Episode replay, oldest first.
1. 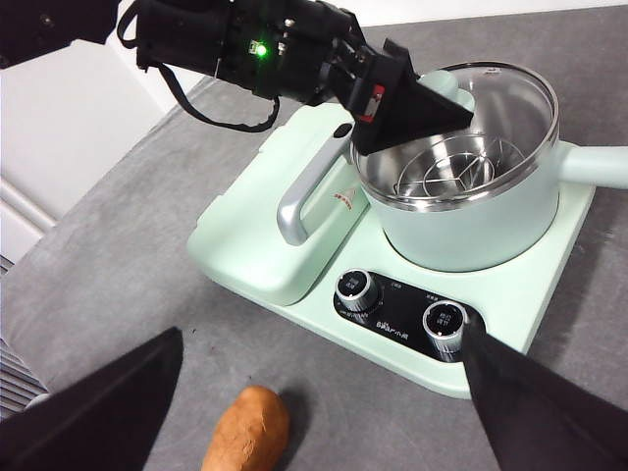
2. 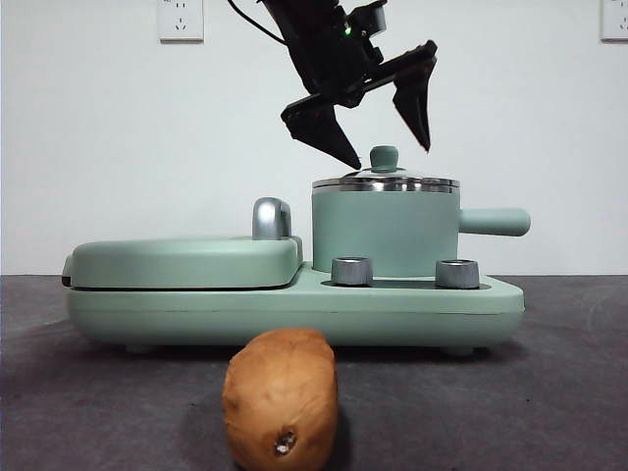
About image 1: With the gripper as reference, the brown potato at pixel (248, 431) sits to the left.
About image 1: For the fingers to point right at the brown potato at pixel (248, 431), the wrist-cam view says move down.
